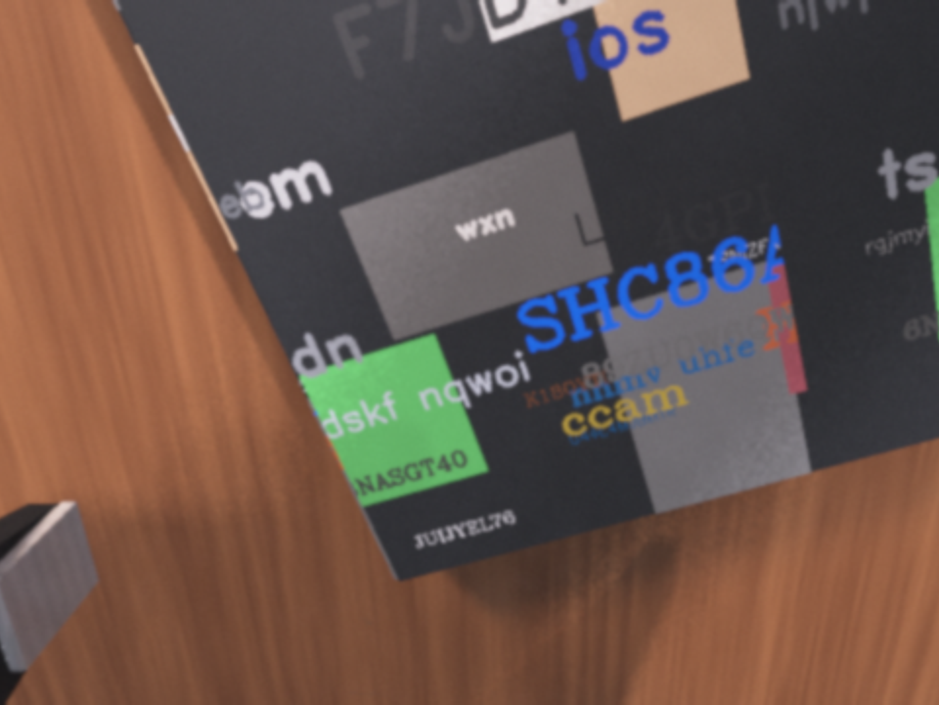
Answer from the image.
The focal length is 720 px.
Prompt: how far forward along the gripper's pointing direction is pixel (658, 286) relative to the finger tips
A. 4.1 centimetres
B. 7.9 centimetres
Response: A

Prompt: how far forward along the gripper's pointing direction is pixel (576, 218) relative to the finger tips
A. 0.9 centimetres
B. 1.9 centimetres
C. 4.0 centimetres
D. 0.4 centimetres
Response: C

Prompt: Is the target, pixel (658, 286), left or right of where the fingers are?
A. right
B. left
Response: A

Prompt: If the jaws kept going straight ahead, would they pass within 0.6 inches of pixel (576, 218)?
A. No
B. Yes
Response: A

